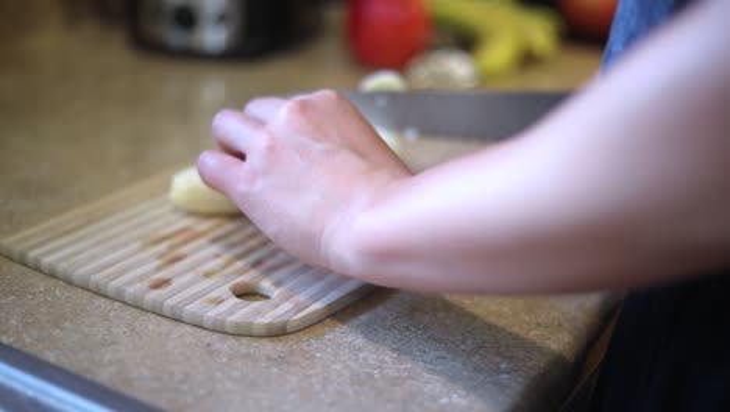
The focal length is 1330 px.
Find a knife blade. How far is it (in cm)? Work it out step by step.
Pixel: (456, 111)
Edge pixels: (343, 94), (562, 100)
Size in pixels = sqrt((562 - 343)^2 + (100 - 94)^2) = 219 px
Physical size: about 14.0 cm
Distance from the camera = focal length * physical size / size in pixels = 1330 * 14.0 / 219 = 85.0 cm
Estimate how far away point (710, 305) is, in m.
0.556
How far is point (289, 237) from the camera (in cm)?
60.8
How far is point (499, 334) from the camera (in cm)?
62.1
